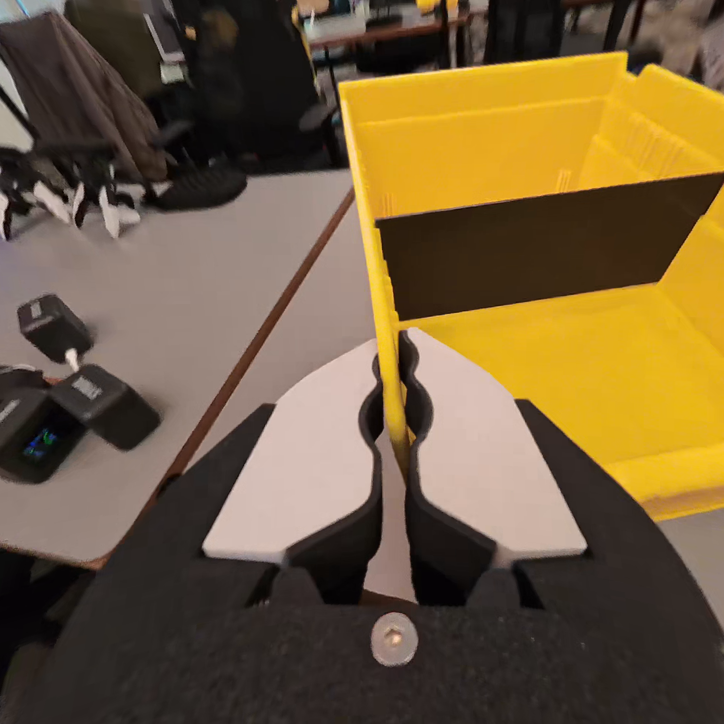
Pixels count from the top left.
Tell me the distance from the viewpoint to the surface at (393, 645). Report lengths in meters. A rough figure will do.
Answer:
Roughly 0.05 metres.
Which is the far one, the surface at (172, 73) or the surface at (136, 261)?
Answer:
the surface at (172, 73)
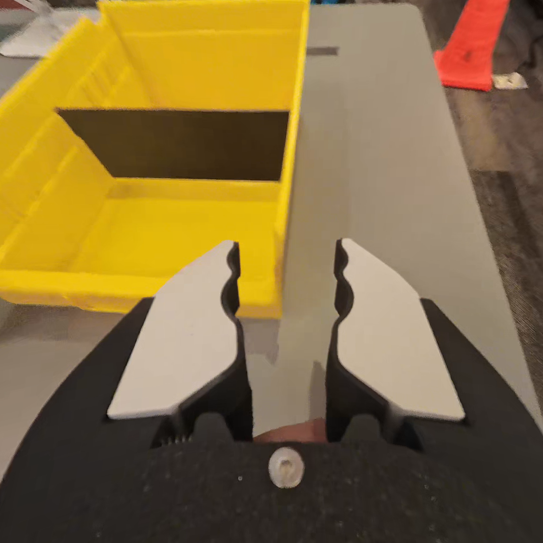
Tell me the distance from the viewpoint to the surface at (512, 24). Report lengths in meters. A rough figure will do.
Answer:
Roughly 1.71 metres.
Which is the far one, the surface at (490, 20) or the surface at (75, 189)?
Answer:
the surface at (490, 20)
